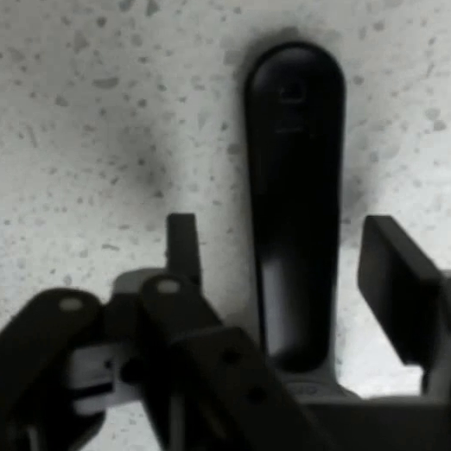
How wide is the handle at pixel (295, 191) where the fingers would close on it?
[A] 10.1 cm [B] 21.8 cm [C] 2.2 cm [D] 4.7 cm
[C] 2.2 cm
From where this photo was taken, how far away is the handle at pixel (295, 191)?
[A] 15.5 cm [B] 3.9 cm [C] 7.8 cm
[A] 15.5 cm
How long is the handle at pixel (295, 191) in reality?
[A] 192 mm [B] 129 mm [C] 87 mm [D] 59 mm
[C] 87 mm
